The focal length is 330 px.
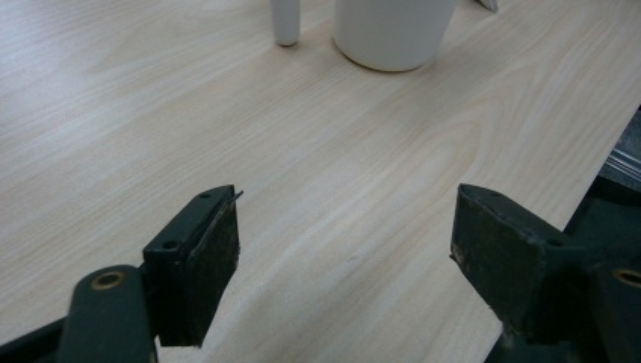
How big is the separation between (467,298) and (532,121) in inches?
4.77

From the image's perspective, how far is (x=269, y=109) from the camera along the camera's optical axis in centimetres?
18.4

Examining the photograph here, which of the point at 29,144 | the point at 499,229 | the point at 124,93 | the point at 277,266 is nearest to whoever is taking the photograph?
the point at 499,229

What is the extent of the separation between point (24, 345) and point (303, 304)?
85 millimetres

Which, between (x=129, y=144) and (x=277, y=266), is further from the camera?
(x=129, y=144)

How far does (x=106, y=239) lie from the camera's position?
13.6 centimetres

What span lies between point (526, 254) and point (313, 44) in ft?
0.631

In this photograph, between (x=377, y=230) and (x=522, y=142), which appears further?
(x=522, y=142)

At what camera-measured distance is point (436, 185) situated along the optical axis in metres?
0.161

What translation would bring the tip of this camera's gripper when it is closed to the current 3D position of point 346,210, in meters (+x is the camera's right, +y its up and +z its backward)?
(0.002, -0.006, -0.037)

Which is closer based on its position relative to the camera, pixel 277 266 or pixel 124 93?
pixel 277 266

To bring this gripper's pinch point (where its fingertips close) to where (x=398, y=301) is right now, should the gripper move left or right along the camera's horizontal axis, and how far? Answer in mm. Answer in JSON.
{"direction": "right", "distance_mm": 21}

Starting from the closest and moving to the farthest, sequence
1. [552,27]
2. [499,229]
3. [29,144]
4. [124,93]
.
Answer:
[499,229] → [29,144] → [124,93] → [552,27]

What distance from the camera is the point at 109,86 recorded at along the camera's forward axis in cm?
18.8

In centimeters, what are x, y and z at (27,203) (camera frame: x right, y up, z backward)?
(-12.9, -1.0, -14.4)

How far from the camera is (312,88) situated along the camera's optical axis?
0.644ft

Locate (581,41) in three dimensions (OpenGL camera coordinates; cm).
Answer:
(19.3, 10.4, -24.2)

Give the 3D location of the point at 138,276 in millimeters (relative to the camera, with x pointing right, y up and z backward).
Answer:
(-36, -19, -65)

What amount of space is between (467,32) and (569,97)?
0.082m

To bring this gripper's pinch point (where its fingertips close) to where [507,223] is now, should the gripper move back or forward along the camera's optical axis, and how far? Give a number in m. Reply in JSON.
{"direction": "back", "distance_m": 0.037}

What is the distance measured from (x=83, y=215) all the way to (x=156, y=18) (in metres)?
0.156

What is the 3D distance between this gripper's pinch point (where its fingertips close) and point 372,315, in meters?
0.046

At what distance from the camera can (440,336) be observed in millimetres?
122

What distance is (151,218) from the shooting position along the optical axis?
143mm

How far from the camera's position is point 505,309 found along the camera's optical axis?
0.076 metres

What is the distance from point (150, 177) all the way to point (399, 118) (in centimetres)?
13.4

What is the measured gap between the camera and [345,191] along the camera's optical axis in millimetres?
156
